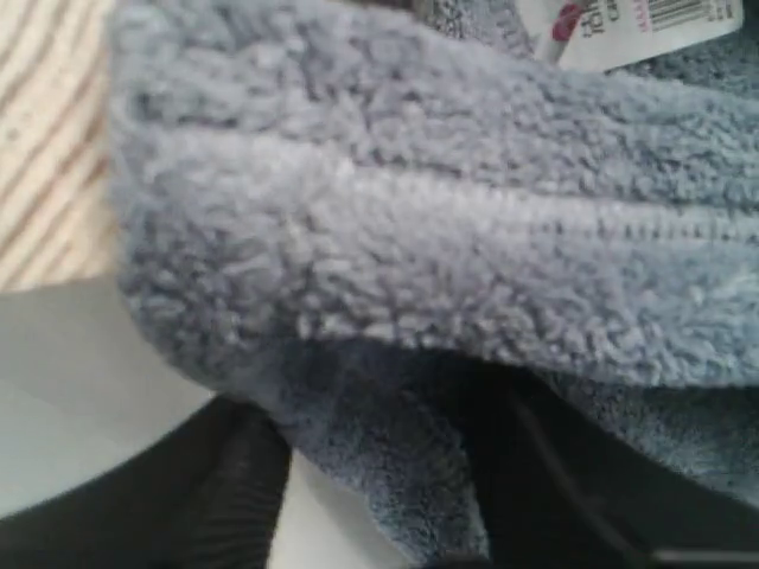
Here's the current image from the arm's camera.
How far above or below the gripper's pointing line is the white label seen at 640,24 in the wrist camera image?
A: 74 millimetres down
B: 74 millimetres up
B

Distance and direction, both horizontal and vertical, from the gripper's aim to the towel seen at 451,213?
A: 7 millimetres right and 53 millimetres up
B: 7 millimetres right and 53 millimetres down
A

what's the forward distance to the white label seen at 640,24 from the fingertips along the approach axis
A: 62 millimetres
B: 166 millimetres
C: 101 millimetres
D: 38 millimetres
D

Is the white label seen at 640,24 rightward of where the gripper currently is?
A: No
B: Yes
B

